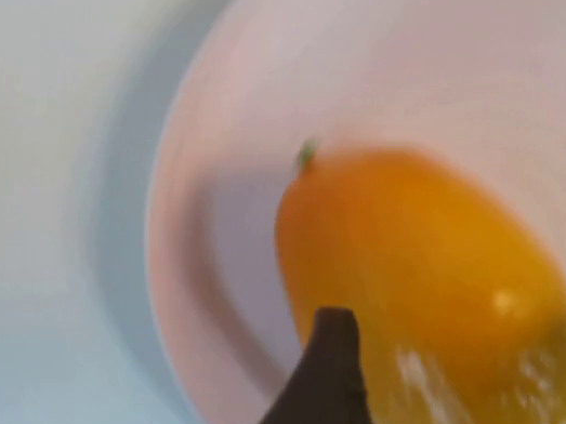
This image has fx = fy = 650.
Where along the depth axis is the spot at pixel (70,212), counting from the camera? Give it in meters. Close to 0.213 meters.
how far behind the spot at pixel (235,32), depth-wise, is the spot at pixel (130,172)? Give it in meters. About 0.038 meters.
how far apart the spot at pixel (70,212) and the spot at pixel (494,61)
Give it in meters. I get 0.136 meters.
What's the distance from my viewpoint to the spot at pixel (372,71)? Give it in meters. Estimated at 0.182 meters.
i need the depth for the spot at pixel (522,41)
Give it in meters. That's 0.176 meters.
